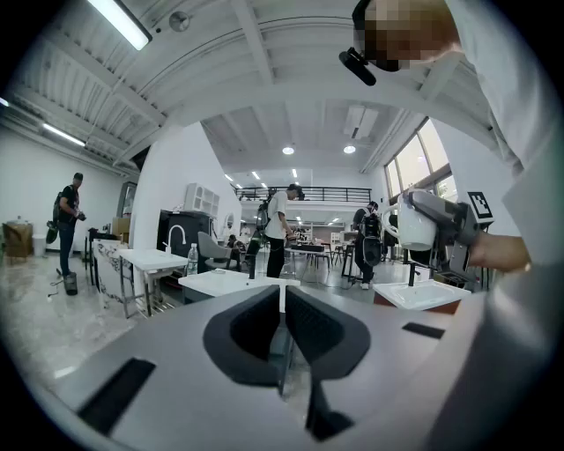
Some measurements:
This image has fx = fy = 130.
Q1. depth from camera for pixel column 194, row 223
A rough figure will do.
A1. Around 57in.

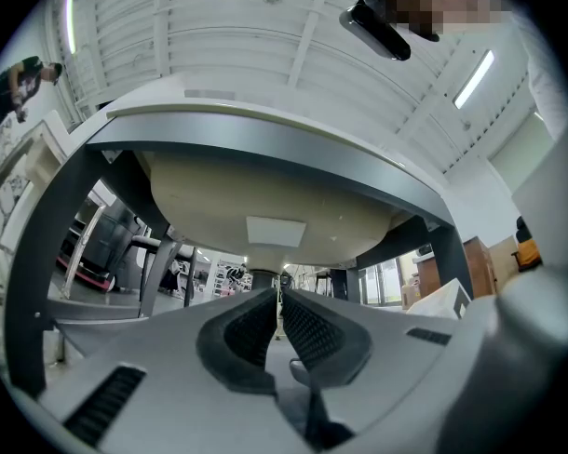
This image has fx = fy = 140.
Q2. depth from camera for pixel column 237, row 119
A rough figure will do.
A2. Around 5in.

